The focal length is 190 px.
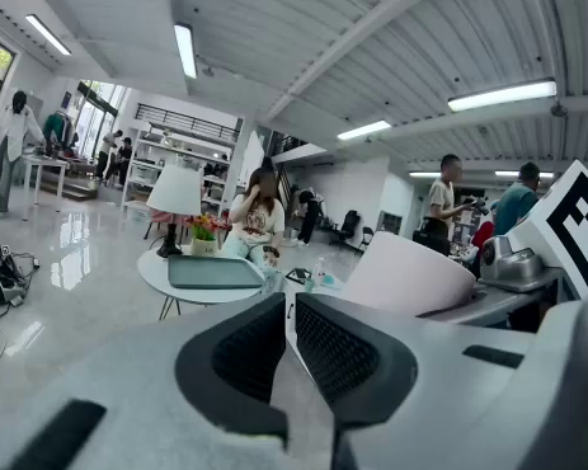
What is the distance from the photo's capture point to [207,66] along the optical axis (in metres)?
1.96

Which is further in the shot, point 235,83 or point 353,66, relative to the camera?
point 235,83

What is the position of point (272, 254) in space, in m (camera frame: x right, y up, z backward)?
(-0.157, -0.147, -1.416)

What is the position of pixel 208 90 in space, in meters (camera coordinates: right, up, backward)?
(-1.770, 2.914, -3.048)

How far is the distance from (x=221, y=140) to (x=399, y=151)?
422.8 cm

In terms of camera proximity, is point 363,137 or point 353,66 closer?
point 353,66

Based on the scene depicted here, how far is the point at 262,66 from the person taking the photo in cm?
215.4

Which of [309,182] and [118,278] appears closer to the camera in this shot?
[118,278]

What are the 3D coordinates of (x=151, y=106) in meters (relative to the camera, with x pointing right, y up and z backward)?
(-3.505, 3.013, -3.333)

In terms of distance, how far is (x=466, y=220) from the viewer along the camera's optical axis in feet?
14.75

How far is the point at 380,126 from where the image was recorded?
8.300ft

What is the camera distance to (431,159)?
4055 millimetres

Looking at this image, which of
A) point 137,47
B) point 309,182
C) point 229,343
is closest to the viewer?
point 229,343

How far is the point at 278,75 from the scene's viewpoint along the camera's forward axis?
233.1 cm

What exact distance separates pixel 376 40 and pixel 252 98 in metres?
2.68

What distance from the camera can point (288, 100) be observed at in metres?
2.91

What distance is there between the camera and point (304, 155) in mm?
5288

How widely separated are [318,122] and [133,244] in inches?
160.55

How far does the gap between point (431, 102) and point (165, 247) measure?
135.11 inches

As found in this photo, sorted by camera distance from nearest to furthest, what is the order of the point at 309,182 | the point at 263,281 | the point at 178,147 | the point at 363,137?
the point at 263,281 < the point at 178,147 < the point at 363,137 < the point at 309,182

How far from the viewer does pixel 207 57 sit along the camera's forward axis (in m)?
2.01

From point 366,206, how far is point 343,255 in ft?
5.16

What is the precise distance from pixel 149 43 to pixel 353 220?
5824mm
